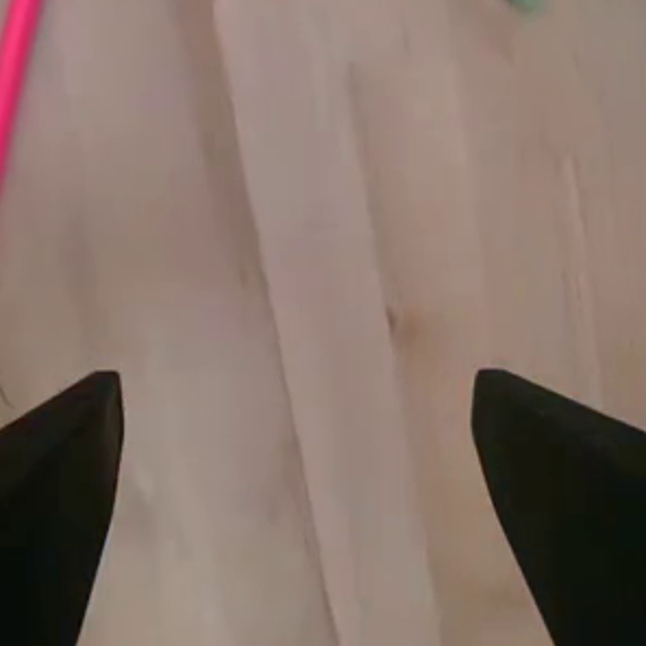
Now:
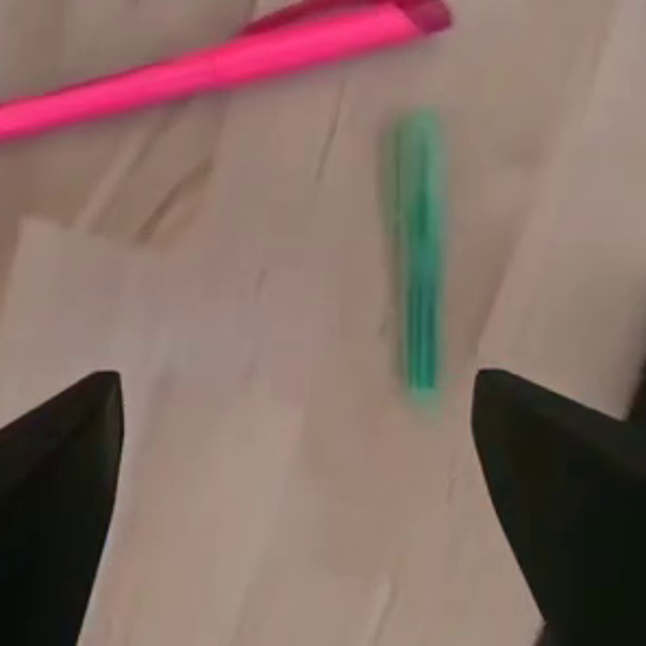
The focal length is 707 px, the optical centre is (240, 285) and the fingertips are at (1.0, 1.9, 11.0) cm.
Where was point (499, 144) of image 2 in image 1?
out of view
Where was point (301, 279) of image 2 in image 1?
out of view
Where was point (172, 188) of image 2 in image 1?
out of view
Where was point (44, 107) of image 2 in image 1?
out of view
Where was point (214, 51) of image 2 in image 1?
out of view
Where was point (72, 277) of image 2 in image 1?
[262, 26]
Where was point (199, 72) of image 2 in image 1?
out of view
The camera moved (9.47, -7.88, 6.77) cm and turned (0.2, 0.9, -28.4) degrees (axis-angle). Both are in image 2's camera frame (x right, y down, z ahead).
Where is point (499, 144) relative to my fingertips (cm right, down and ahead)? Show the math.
Match in image 1: out of view, so can't triangulate
Depth: about 19.9 cm
Right of the camera = (x - centre x) * depth / focal length = (499 - 240) * 19.9 / 707 = 7.3 cm
Down from the camera = (y - centre y) * depth / focal length = (144 - 285) * 19.9 / 707 = -4.0 cm
From the fingertips = (right, down, depth) - fingertips = (7.3, -4.0, 19.9) - (1.0, 1.9, 11.0) = (6.3, -5.9, 8.9) cm
Between the fingers? no
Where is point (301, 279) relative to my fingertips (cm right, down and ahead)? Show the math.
Match in image 1: out of view, so can't triangulate
Depth: about 20.1 cm
Right of the camera = (x - centre x) * depth / focal length = (301 - 240) * 20.1 / 707 = 1.7 cm
Down from the camera = (y - centre y) * depth / focal length = (279 - 285) * 20.1 / 707 = -0.2 cm
From the fingertips = (right, down, depth) - fingertips = (1.7, -0.2, 20.1) - (1.0, 1.9, 11.0) = (0.7, -2.1, 9.1) cm
Between the fingers? no
